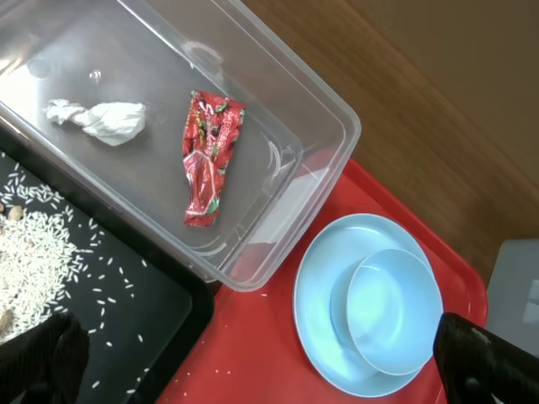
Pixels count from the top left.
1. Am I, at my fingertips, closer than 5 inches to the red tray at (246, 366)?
No.
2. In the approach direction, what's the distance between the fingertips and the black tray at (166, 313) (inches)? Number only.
6.8
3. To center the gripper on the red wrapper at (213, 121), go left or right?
left
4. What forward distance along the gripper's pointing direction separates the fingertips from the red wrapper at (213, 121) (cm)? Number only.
28.8
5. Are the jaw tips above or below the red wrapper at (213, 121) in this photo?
Below.
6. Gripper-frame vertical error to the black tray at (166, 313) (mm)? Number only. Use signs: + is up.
-155
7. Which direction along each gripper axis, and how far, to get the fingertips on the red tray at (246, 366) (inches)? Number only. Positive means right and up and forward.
(-0.5, -8.3, 6.5)
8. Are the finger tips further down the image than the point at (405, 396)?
No.
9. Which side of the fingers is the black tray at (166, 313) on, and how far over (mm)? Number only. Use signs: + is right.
-82
